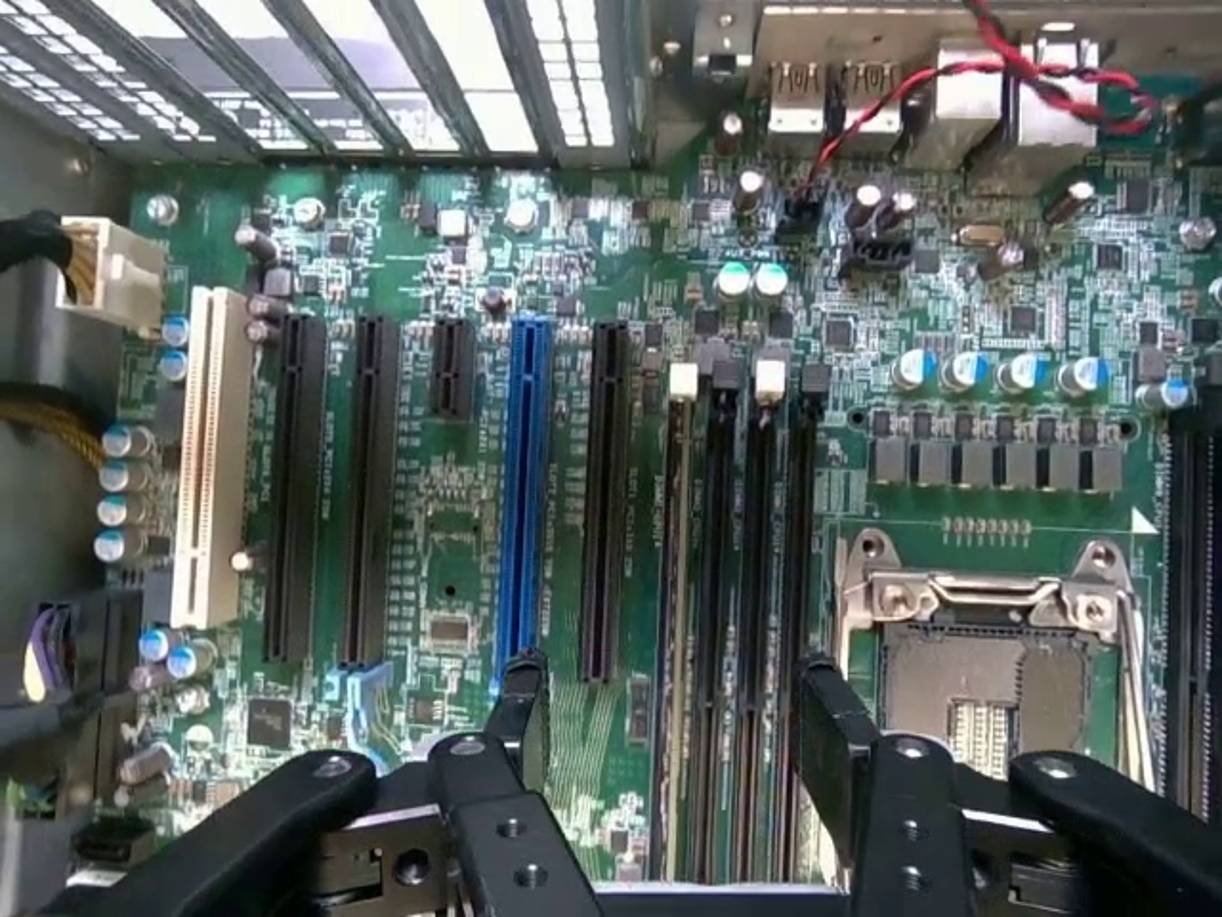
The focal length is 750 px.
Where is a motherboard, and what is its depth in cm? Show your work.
Location: (652, 430)
Opposite edges: (105, 508), (1190, 508)
Size in pixels = 1190 − 105 = 1085 px
True size ≈ 27.2 cm
Depth = focal length × true size / size in pixels = 750 × 27.2 / 1085 = 18.8 cm
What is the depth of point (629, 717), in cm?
19.1
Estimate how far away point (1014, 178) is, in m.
0.180
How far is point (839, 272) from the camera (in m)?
0.190
